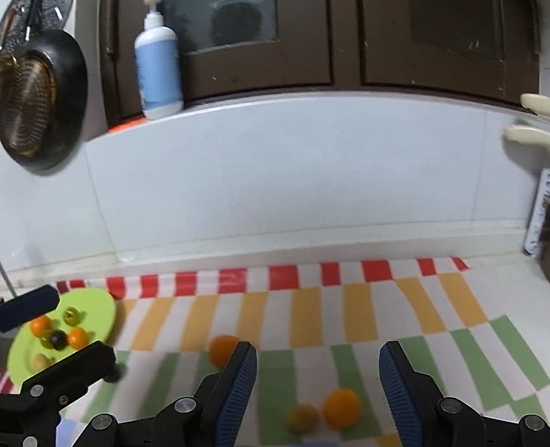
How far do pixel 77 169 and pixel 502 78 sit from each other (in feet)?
2.342

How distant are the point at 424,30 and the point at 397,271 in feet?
1.270

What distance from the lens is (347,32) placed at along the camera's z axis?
0.369 m

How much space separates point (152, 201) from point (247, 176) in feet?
0.486

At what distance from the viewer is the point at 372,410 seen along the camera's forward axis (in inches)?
8.60

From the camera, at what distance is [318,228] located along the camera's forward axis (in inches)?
16.86

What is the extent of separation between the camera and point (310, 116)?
1.191ft

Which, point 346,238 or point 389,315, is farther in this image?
point 346,238

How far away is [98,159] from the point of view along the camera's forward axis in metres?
0.388

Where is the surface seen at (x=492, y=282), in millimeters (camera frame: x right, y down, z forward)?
(316, 77, 348)

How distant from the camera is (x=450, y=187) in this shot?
392mm

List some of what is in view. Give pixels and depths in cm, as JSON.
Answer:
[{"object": "checked cloth", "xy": [313, 308], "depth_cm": 36.4}, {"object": "yellowish fruit", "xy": [301, 418], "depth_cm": 21.8}, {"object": "green plate", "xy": [96, 310], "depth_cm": 39.4}]

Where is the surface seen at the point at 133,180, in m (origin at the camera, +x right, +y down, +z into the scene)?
(-0.208, -0.068, 0.403)

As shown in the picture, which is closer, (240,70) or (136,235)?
(240,70)

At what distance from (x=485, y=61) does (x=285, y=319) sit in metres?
0.523

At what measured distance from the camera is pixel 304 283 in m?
0.409

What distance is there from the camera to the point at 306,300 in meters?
0.379

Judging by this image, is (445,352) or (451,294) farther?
(451,294)
